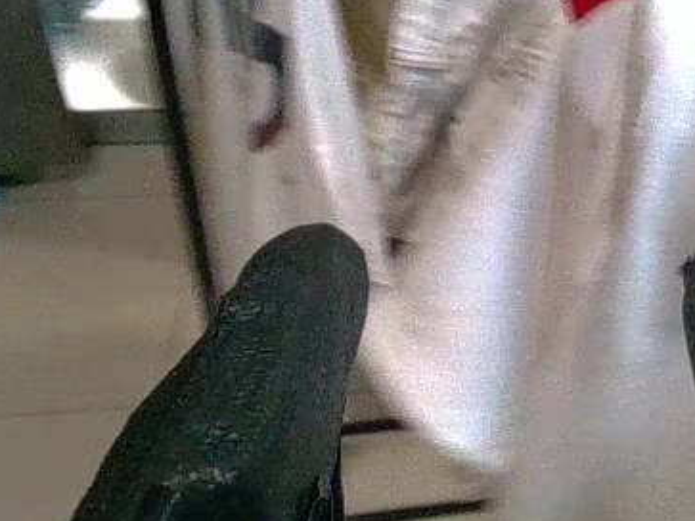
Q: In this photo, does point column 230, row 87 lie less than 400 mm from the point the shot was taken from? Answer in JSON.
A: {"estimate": false}
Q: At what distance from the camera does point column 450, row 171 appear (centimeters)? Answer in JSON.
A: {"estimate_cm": 64.0}
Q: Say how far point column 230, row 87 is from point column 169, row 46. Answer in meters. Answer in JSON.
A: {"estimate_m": 0.076}
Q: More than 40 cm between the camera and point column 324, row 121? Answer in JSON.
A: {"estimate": true}
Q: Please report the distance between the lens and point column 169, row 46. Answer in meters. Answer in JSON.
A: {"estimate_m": 0.625}
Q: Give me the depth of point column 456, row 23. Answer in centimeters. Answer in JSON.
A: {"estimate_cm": 53.0}
